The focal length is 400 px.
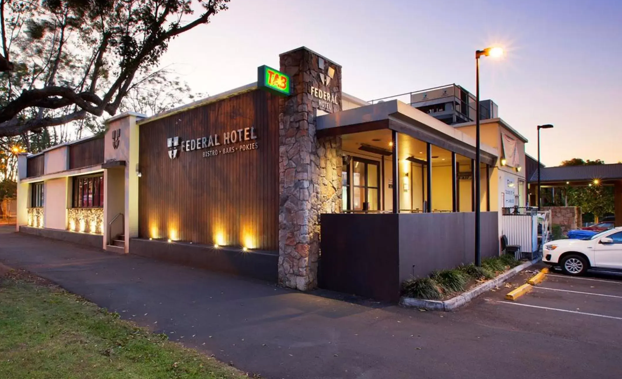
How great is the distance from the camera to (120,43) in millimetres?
9092

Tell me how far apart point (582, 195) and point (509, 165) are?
114 feet

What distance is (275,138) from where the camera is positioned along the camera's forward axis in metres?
10.1

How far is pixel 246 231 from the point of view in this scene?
10.8m

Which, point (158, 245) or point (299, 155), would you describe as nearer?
point (299, 155)

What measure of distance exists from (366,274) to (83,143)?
54.9 ft

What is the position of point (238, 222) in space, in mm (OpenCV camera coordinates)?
(-2040, 925, 10987)

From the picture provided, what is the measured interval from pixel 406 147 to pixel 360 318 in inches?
251

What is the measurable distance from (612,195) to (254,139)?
44.4m

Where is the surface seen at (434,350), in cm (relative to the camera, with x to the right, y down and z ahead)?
(166, 220, 572)

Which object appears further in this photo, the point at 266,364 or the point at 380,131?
the point at 380,131

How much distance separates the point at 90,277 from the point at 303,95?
23.8ft

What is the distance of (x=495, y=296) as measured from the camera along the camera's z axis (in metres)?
9.31

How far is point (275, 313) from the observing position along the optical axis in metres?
7.25

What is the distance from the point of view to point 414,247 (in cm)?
873

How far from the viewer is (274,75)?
8726mm

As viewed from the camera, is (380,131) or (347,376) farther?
(380,131)

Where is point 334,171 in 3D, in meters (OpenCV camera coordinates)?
(0.54, -0.46, 10.07)

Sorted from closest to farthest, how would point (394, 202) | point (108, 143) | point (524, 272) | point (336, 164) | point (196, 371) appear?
point (196, 371) < point (394, 202) < point (336, 164) < point (524, 272) < point (108, 143)

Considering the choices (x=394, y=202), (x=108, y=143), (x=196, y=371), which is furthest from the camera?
(x=108, y=143)

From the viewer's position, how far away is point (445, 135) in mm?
11062

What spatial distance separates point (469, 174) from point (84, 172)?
1706 cm

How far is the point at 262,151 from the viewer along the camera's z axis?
10.4m
